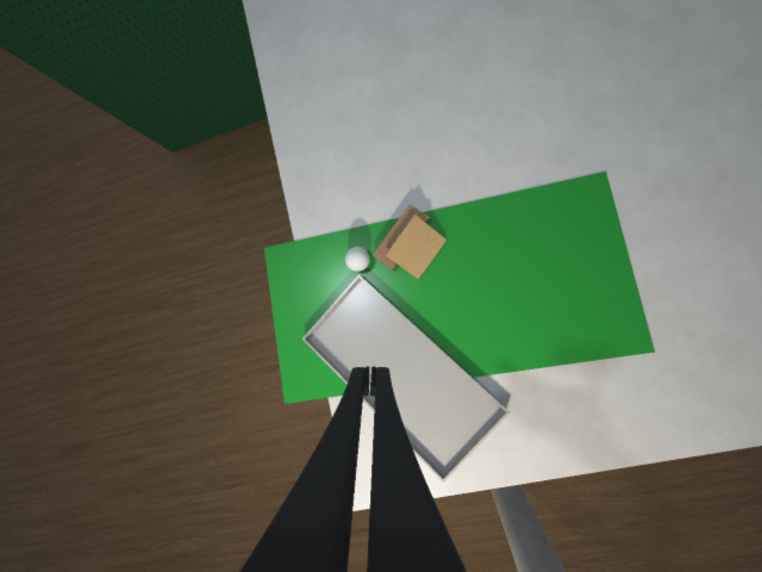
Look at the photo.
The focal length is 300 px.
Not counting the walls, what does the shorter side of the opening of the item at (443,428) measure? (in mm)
145 mm.
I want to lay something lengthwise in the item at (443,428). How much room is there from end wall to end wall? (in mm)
320 mm.
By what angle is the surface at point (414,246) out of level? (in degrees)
25°.
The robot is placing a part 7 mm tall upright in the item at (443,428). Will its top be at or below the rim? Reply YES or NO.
YES.
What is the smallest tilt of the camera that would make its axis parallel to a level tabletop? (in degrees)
79°.
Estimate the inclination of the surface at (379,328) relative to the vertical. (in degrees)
90°.
